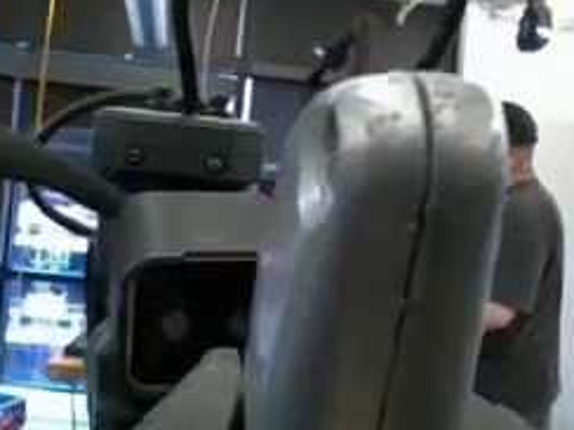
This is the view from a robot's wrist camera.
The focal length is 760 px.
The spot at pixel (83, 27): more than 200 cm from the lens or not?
Yep.
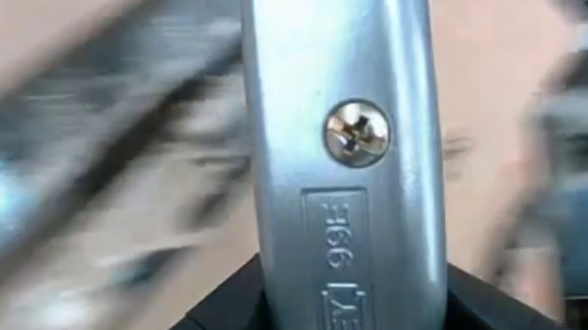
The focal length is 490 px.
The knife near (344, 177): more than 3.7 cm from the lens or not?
Yep.
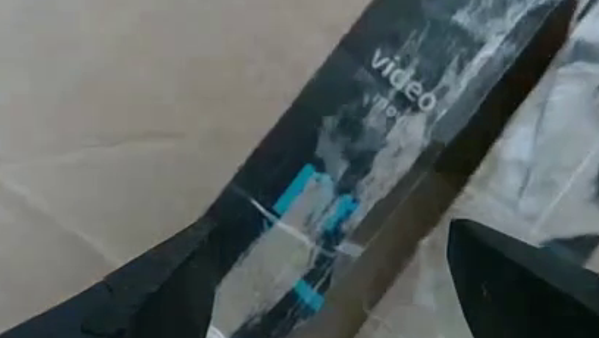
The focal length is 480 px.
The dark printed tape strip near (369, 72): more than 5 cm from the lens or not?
Yep.
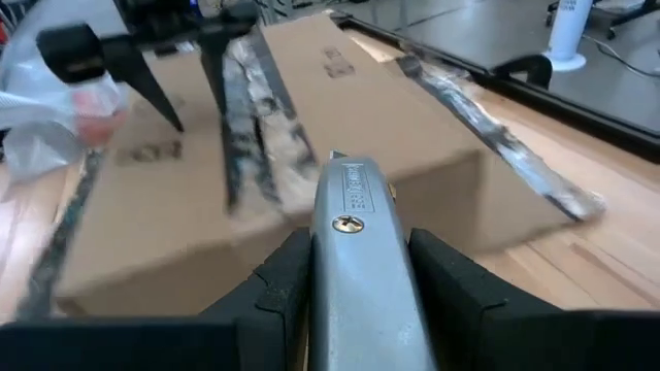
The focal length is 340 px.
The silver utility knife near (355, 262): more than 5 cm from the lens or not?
Yep.
